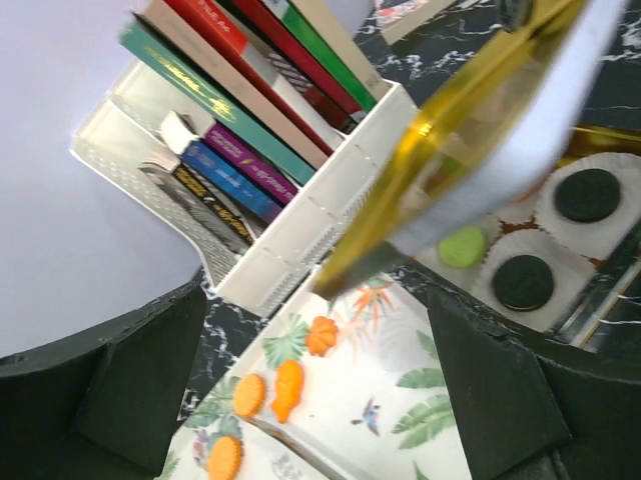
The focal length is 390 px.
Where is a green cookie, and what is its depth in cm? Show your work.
Location: (462, 250)
Edge pixels: (443, 261), (483, 237)
Size in pixels = √((483 − 443)² + (261 − 237)²) = 47 px
True size ≈ 4.3 cm
Depth = focal length × true size / size in pixels = 390 × 4.3 / 47 = 35.7 cm
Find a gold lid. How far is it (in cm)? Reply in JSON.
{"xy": [517, 60], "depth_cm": 21.6}
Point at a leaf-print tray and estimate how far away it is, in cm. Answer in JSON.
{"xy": [373, 415], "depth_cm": 35.1}
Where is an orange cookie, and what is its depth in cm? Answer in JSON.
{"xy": [225, 457], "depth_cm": 42.4}
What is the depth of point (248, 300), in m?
0.493
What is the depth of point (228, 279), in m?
0.463
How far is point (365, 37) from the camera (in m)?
0.731
